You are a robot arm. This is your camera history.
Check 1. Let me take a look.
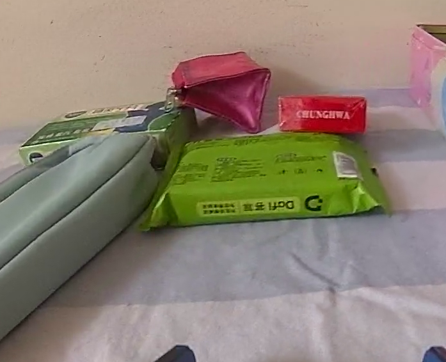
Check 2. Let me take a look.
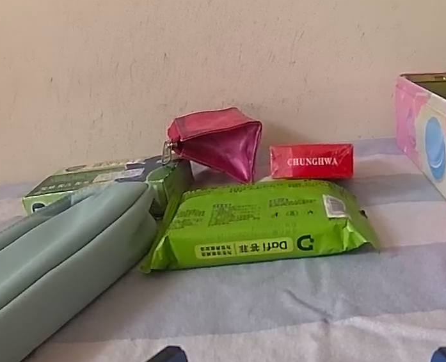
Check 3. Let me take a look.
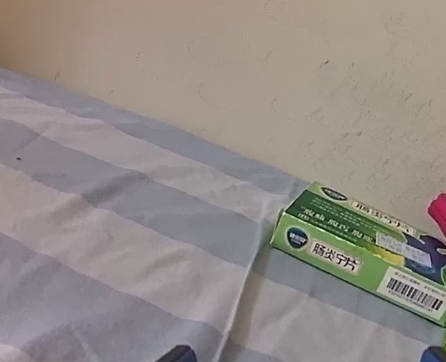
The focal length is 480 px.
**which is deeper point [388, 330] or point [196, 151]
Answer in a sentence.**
The more distant is point [196, 151].

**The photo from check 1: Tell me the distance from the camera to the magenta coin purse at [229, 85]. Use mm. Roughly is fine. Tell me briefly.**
Somewhere near 373 mm.

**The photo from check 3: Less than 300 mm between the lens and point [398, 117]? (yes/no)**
no

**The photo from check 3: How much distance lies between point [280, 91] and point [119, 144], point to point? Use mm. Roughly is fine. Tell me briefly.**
Straight line: 148 mm.

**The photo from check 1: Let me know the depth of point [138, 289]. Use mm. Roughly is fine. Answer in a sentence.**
The depth is 221 mm.

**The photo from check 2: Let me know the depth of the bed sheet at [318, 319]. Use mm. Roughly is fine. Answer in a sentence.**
The bed sheet at [318, 319] sits about 211 mm away.

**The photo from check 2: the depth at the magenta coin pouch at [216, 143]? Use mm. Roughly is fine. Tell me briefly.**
396 mm, roughly.

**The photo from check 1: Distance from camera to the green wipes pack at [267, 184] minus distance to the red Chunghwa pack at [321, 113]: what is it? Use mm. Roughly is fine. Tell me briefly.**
Estimated -52 mm.

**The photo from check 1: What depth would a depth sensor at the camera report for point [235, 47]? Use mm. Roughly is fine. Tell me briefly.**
Maybe 468 mm.

